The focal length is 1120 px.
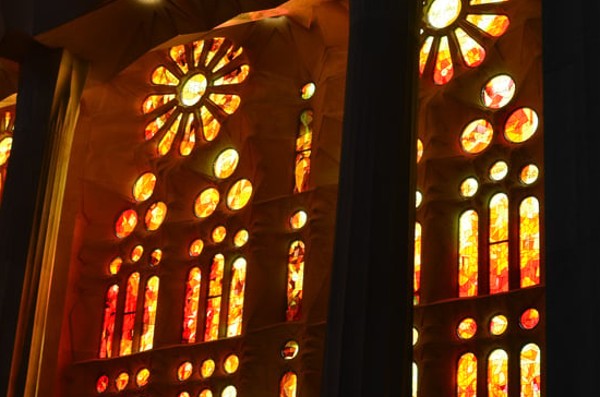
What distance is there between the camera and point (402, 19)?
511 inches

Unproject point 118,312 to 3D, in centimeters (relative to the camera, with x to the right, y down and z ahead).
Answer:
(-325, 204, 2028)

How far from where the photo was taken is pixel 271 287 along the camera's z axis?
18.0 m

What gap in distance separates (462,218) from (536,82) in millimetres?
2198

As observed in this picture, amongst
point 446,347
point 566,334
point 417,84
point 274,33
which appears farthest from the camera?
point 274,33

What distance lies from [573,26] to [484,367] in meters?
11.1

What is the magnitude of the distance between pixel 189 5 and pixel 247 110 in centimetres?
322

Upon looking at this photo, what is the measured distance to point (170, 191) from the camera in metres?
20.4

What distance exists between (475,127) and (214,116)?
5690mm

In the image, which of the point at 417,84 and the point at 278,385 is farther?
the point at 278,385

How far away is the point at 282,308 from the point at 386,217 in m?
6.21

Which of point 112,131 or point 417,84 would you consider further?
point 112,131

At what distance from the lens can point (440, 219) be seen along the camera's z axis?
16.0 metres

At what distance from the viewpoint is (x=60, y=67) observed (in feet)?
58.4

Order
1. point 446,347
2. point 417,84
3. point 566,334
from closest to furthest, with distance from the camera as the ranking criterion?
1. point 566,334
2. point 417,84
3. point 446,347

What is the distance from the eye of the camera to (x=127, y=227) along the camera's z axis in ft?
68.5

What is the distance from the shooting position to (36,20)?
1740 centimetres

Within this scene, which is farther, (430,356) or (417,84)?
(430,356)

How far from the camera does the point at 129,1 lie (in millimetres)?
16802

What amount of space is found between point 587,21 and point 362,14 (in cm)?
901

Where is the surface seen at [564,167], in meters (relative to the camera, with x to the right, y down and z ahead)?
(0.97, -0.11, 4.08)

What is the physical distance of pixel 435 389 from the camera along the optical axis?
1511 centimetres

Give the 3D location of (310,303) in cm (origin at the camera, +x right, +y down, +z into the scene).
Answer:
(16, 160, 1710)
